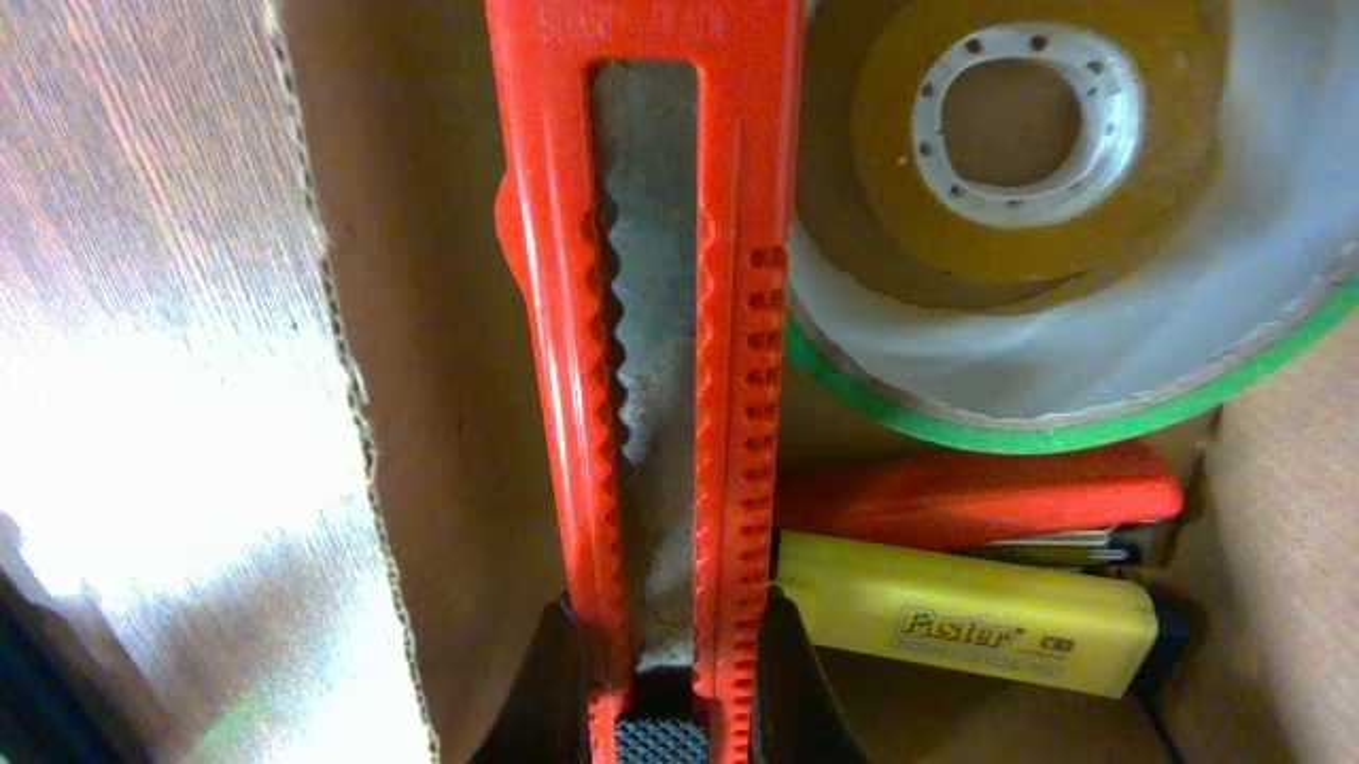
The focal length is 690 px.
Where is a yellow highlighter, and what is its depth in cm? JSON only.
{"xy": [967, 618], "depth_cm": 14.6}
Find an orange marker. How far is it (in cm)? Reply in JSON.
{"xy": [977, 499], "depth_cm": 15.1}
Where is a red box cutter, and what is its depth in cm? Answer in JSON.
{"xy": [648, 319], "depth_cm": 6.9}
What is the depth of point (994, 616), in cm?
14.5
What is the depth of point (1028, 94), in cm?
13.1
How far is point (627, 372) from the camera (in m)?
0.072
